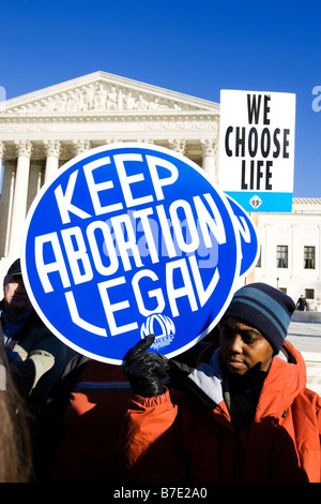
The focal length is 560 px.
The black glove less wide than 0.2 m? Return a boolean.
Answer:
True
The white protest sign at (x=257, y=149) less wide than 0.78 m? Return a boolean.
Answer:
True
What does the white protest sign at (x=257, y=149) measure lengthwise? [m] Tell me briefly.
Answer:
0.66 m.
Looking at this photo, is the white protest sign at (x=257, y=149) or the black glove farther from where the picture was taken? Answer in a sentence.
Answer:
The white protest sign is farther.
